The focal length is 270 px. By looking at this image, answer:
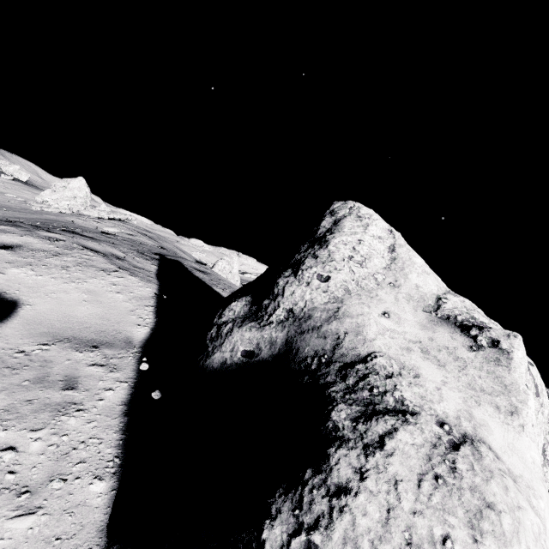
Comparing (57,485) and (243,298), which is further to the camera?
(243,298)

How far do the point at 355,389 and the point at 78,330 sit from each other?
11.3ft

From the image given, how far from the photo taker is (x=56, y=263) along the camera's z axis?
4.55 m

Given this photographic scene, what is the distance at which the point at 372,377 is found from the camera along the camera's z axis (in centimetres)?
143

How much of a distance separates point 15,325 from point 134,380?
155cm

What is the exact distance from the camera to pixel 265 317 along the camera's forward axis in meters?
2.20

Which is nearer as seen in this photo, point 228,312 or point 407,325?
point 407,325

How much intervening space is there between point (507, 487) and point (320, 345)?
991 millimetres

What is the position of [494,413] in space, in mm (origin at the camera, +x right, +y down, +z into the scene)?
(1047, 663, 1306)

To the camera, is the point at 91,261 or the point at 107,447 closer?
the point at 107,447

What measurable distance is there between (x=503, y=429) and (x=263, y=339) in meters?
1.40

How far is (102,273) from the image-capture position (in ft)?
15.7

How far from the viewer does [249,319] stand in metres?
2.30

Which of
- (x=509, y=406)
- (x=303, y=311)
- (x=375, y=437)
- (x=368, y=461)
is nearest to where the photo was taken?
(x=368, y=461)

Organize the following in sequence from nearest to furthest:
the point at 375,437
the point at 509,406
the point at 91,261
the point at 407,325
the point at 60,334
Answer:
the point at 375,437 → the point at 509,406 → the point at 407,325 → the point at 60,334 → the point at 91,261

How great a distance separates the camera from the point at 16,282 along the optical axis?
3.79 m

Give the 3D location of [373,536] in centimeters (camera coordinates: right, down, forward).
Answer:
(33, 87, 91)

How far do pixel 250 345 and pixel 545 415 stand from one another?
1.90m

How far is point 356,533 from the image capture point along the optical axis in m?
0.92

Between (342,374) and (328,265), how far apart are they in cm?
90

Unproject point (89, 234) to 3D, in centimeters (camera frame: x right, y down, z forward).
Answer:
(-673, -145, 1000)

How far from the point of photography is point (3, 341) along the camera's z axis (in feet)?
9.43

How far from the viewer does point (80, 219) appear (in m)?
15.8
